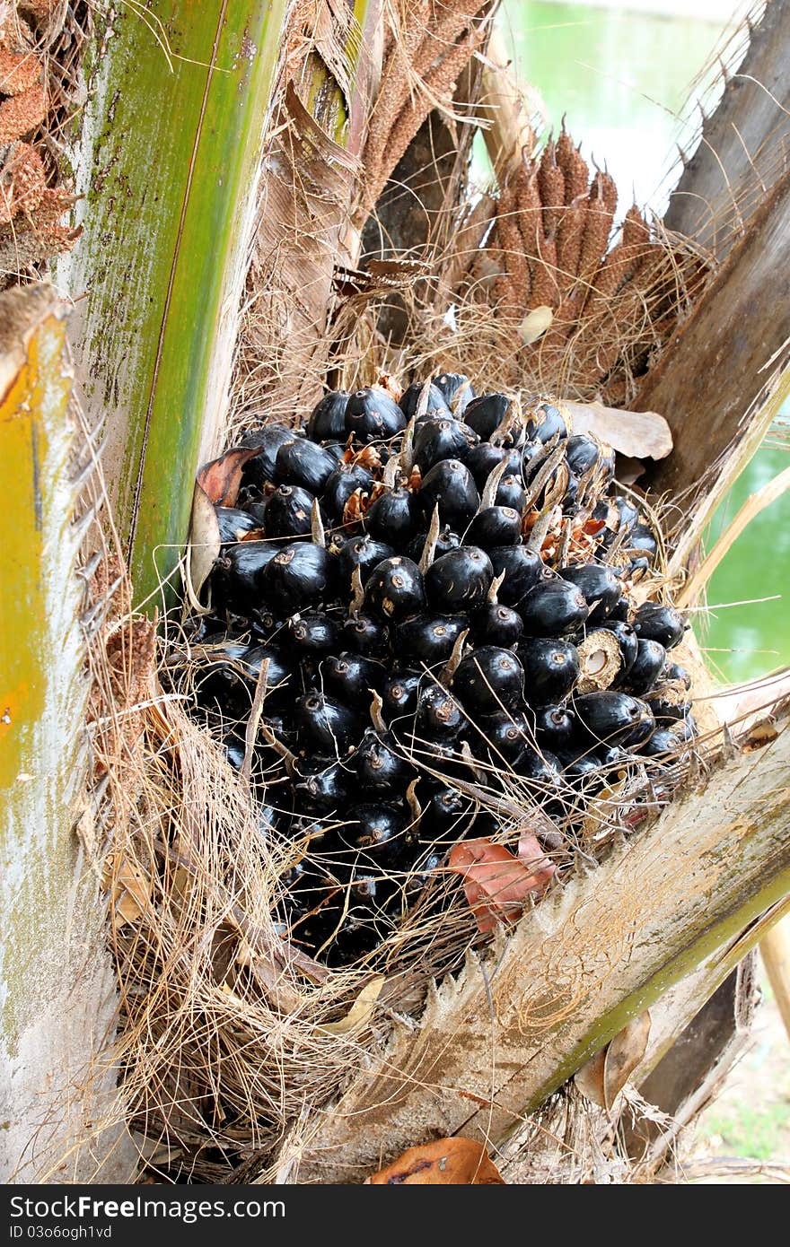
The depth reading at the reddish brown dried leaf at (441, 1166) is 0.877 metres.
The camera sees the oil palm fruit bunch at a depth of 0.907 metres.
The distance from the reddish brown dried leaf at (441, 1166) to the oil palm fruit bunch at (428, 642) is 0.290 metres.
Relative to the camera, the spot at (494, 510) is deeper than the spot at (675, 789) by 0.147 metres.
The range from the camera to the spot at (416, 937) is 0.903 metres.
